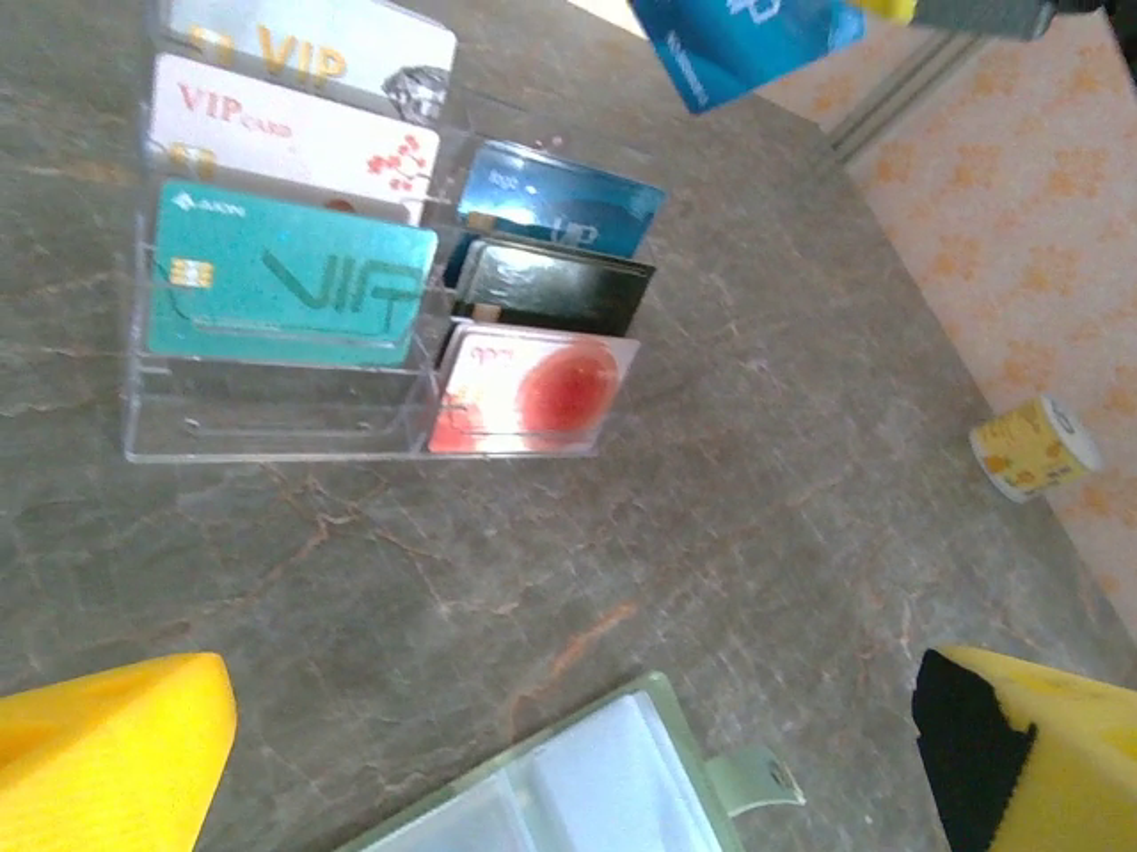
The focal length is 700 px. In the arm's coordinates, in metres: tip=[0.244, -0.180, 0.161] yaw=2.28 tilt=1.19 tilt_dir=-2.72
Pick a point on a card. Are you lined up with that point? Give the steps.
Card: at (262, 279)
Going straight down, the gripper lands at: (266, 818)
Offset right in the image ≈ -0.051 m
Offset up in the image ≈ 0.142 m
Image right, in the arm's axes = (cos(yaw), sin(yaw)) = (cos(2.28), sin(2.28)) = (-0.651, 0.759)
Image up, in the arm's axes = (-sin(yaw), cos(yaw)) = (-0.759, -0.651)
Move = offset right * image right + offset up * image up = -0.051 * (-0.651, 0.759) + 0.142 * (-0.759, -0.651) = (-0.075, -0.131) m
Target = tip + move = (0.244, -0.180) + (-0.075, -0.131) = (0.169, -0.311) m
Distance to move = sqrt((-0.075)^2 + (-0.131)^2) = 0.151 m
Lined up (within 0.02 m)? 0.151 >= 0.02, so no
